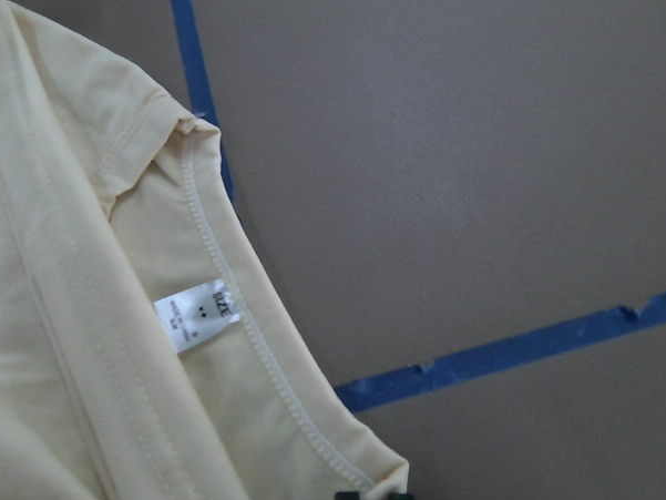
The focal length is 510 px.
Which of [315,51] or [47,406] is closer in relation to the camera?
[47,406]

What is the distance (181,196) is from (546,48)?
172mm

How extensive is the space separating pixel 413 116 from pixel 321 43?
0.060m

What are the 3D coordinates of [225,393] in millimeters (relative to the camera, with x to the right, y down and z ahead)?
(-37, 49, 176)

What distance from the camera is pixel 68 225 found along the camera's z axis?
0.625 ft

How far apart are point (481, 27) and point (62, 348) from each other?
0.221 m

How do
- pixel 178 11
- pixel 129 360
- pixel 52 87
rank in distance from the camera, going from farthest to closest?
pixel 178 11, pixel 52 87, pixel 129 360

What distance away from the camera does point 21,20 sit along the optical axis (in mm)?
238

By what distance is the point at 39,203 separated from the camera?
0.197 meters

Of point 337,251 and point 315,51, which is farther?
point 315,51

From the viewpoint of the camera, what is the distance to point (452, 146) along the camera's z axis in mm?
211

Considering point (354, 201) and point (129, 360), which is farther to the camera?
point (354, 201)

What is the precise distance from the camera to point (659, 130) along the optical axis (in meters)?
0.206

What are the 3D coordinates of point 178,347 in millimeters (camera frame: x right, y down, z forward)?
(-54, 34, 180)

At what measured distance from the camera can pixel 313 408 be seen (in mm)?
168

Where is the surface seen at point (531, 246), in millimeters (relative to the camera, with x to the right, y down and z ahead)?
(73, -1, 190)

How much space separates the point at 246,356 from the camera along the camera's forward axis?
7.04 inches

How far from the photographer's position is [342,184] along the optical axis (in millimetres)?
208

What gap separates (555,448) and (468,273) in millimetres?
63

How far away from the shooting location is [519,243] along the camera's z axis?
0.627ft

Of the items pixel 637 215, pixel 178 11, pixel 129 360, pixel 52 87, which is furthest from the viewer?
pixel 178 11

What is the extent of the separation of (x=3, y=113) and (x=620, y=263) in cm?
25.6

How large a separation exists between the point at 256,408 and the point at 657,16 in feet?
0.794
